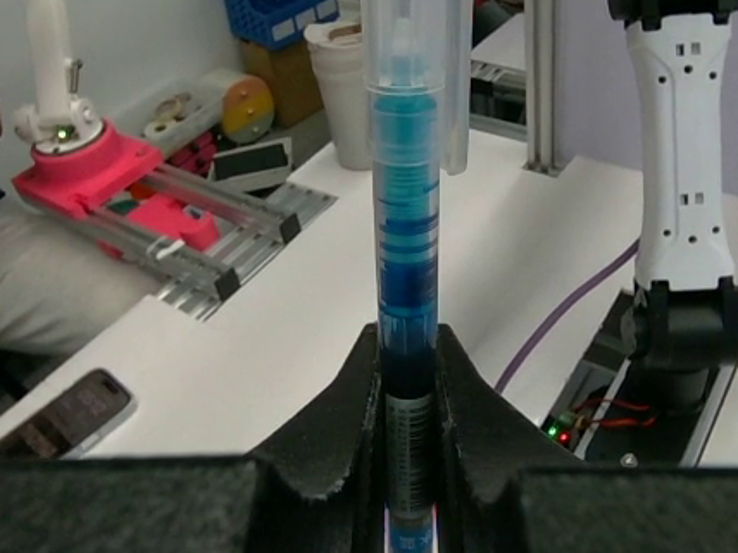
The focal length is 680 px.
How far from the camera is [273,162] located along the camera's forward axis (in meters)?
2.213

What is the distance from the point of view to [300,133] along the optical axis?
2515 mm

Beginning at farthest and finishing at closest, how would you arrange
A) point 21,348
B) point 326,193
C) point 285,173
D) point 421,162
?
point 285,173 → point 21,348 → point 326,193 → point 421,162

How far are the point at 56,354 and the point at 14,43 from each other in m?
1.376

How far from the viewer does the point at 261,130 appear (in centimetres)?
247.9

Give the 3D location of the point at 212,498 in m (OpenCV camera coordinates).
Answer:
(-0.008, 0.011, 0.034)

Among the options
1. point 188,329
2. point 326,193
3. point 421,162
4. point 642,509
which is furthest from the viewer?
point 326,193

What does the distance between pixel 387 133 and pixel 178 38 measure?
98.27 inches

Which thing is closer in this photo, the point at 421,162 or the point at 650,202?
the point at 421,162

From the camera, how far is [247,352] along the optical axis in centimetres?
72.3

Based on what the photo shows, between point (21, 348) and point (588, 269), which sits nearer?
point (588, 269)

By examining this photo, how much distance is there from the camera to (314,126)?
8.304 feet

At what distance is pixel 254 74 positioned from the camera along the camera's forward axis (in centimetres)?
255.7

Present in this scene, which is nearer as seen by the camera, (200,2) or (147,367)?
(147,367)

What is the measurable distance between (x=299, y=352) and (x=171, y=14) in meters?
1.962

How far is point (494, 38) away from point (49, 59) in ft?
2.488

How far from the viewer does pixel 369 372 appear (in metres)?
0.111

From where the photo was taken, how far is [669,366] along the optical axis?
501 mm

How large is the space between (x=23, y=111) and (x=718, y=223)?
86.3 centimetres

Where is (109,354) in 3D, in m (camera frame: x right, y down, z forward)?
(-0.278, 0.082, 0.756)

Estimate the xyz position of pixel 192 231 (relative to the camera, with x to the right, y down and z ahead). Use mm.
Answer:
(-223, -58, 877)

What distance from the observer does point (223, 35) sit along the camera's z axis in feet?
8.167

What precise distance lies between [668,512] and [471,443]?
0.051 m
